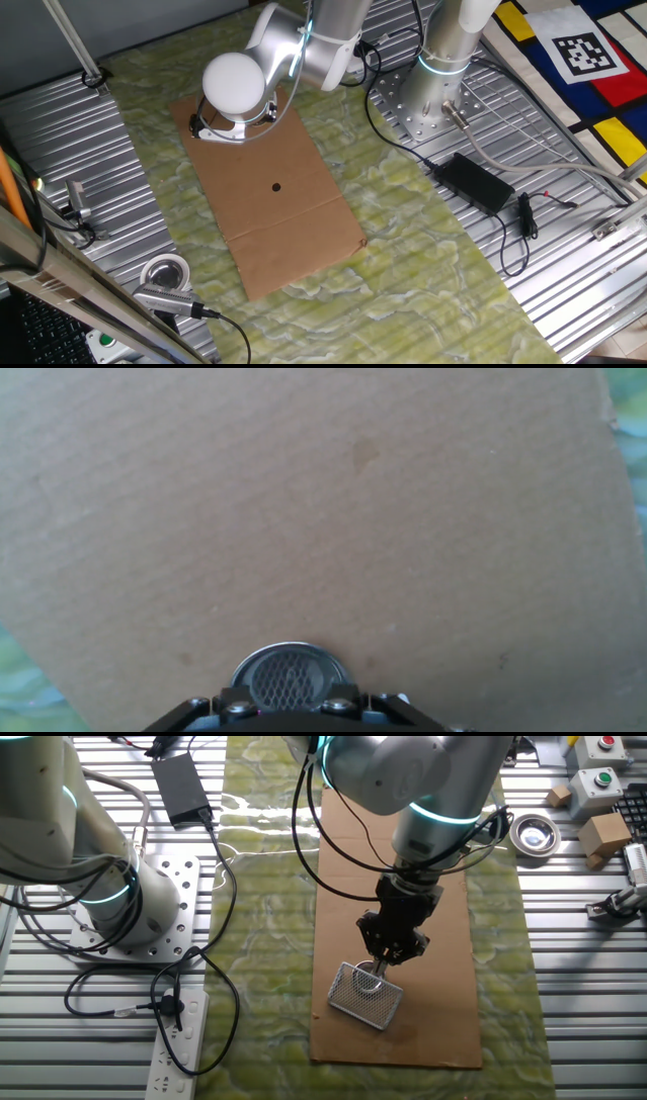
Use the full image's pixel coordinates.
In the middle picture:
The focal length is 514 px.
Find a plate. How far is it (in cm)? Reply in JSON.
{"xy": [289, 673], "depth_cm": 24.3}
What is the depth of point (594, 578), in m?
0.259
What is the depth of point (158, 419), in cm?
20.9
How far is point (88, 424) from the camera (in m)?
0.208
